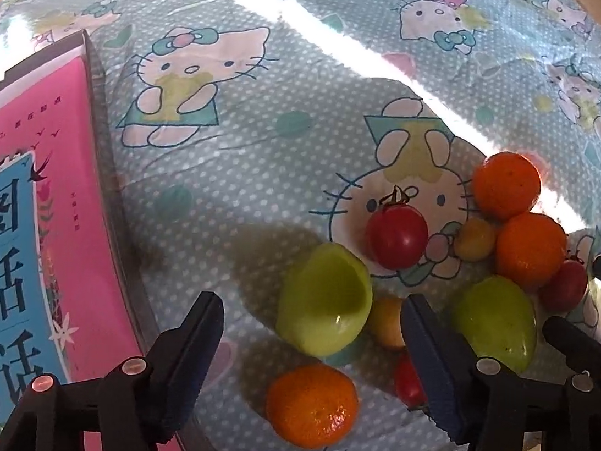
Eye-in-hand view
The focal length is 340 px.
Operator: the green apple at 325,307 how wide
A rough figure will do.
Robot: about 0.04 metres
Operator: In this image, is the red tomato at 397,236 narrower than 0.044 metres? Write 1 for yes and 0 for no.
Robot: 1
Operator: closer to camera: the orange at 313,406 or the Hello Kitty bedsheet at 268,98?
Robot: the orange
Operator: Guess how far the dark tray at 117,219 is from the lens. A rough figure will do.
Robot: about 0.14 metres
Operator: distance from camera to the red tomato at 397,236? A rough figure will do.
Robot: about 0.15 metres
